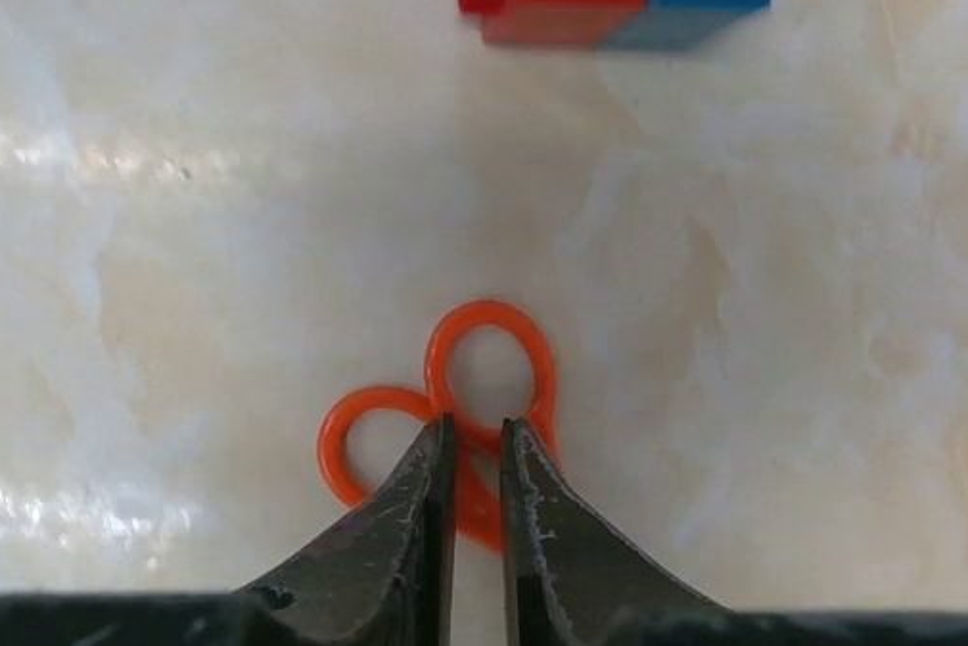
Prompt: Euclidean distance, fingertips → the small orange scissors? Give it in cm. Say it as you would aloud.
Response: two centimetres

